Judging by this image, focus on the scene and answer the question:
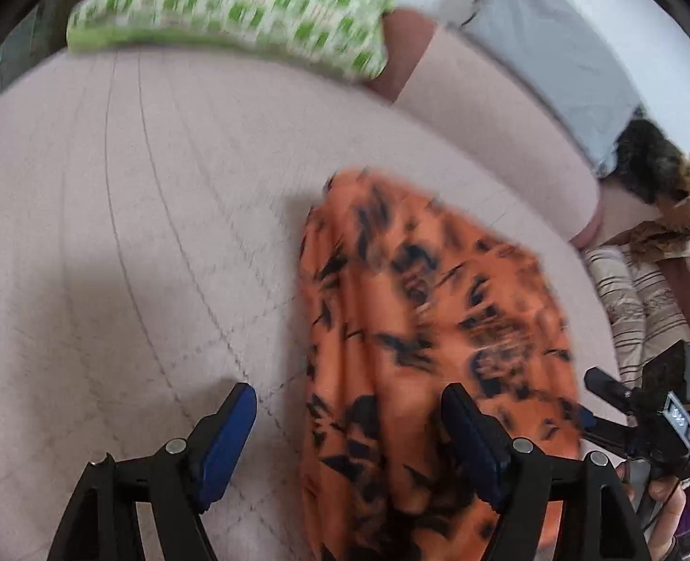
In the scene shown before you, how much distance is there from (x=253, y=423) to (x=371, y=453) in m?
0.05

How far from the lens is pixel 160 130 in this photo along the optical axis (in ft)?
0.57

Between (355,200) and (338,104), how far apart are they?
0.27 metres

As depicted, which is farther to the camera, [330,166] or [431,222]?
[330,166]

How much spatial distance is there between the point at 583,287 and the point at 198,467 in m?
0.76

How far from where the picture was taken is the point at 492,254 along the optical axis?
19.3cm

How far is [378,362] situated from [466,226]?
0.426 feet

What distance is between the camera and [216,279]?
138 mm

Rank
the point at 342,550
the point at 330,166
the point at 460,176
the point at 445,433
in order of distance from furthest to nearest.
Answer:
the point at 460,176 → the point at 330,166 → the point at 445,433 → the point at 342,550

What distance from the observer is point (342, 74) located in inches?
14.67

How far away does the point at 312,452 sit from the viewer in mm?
100

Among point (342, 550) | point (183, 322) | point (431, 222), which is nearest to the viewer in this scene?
point (342, 550)

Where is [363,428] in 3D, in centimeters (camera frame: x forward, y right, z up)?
(9.6, 0.7, -5.3)

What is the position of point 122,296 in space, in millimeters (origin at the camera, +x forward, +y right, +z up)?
(108, -103, -4)

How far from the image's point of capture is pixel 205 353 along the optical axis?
0.12 meters

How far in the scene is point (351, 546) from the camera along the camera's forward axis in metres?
0.07

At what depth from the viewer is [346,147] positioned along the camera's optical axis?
0.27 meters

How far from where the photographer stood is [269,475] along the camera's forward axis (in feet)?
0.33

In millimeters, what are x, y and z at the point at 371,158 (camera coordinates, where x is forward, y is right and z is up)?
(283, 27, 124)

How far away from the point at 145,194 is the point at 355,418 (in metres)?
0.17

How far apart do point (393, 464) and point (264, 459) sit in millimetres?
54

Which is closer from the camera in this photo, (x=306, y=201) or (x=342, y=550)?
(x=342, y=550)

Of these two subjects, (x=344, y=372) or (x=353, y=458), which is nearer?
(x=353, y=458)
